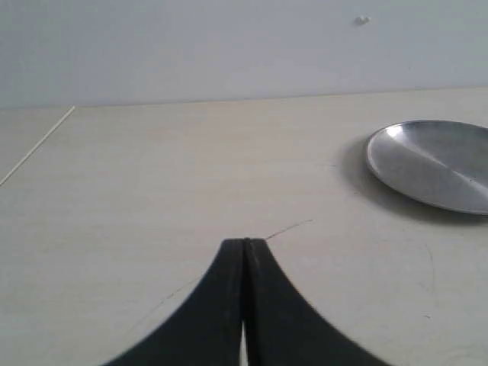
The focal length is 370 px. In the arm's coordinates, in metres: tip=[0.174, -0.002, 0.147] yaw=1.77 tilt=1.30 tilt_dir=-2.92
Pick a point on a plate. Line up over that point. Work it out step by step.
Plate: pixel (435, 163)
Where the gripper would land: below the picture
Gap right in the picture ~ 0.224 m
Gap up in the picture ~ 0.305 m
Picture right, in the arm's axes = (cos(yaw), sin(yaw)) = (cos(1.77), sin(1.77)) = (-0.198, 0.980)
Picture up, in the arm's axes = (-sin(yaw), cos(yaw)) = (-0.980, -0.198)
Move = gap right * picture right + gap up * picture up = 0.224 * (-0.198, 0.980) + 0.305 * (-0.980, -0.198) = (-0.343, 0.159) m
Target = tip + move = (0.174, -0.002) + (-0.343, 0.159) = (-0.169, 0.157) m
Distance to move = sqrt((-0.343)**2 + 0.159**2) = 0.378 m
Lined up to begin with (within 0.02 m)? 0.378 >= 0.02, so no
